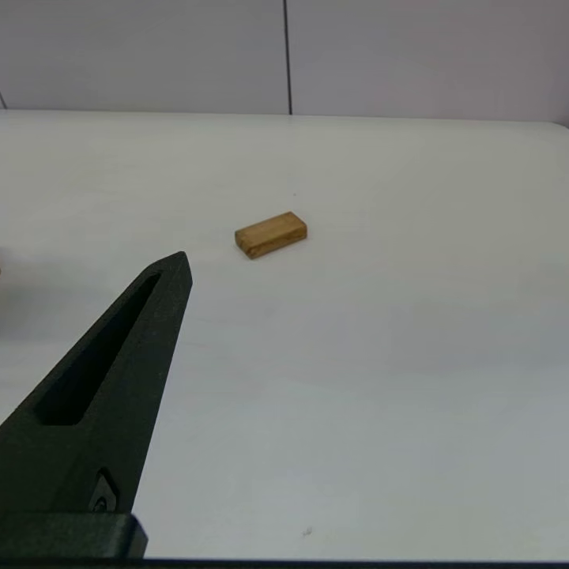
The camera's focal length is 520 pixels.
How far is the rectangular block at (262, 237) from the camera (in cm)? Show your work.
True span ≈ 6.8 cm
Endpoints: (239, 246), (304, 223)
Apparent span = √((304 - 239)² + (246 - 223)²) = 69 px
Distance from the camera = focal length · true span / apparent span = 520 · 6.8 / 69 = 51.2 cm
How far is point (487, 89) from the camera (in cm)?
66.2
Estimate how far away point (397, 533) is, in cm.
30.6
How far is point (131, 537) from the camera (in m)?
0.062
